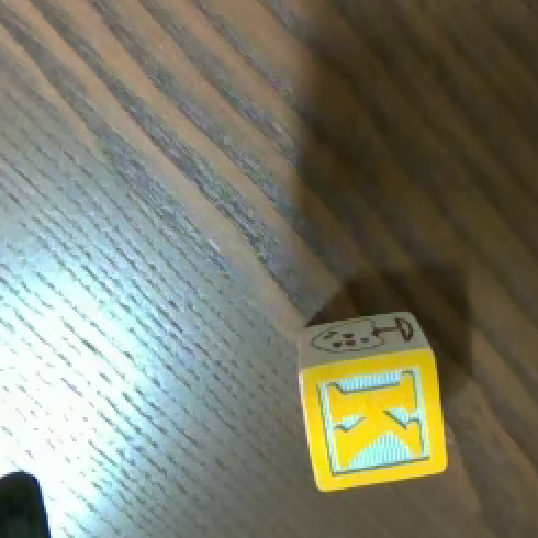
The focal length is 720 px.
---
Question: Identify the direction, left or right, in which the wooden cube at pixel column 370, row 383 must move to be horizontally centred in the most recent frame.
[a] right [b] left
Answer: b

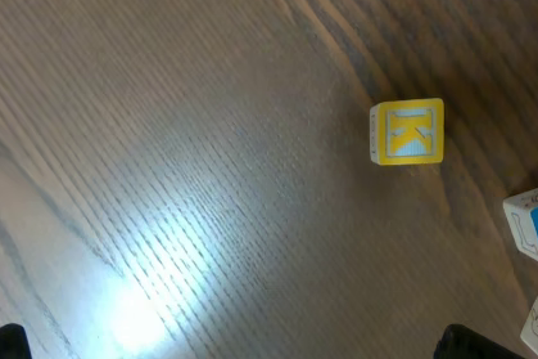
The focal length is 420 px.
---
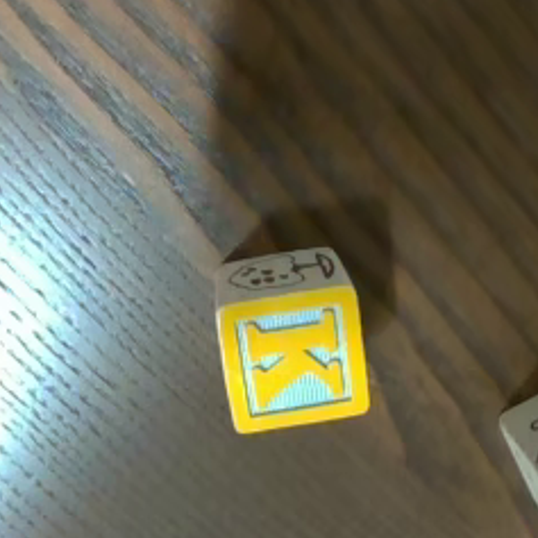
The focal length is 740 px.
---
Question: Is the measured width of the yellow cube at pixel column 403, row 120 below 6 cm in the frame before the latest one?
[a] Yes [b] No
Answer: a

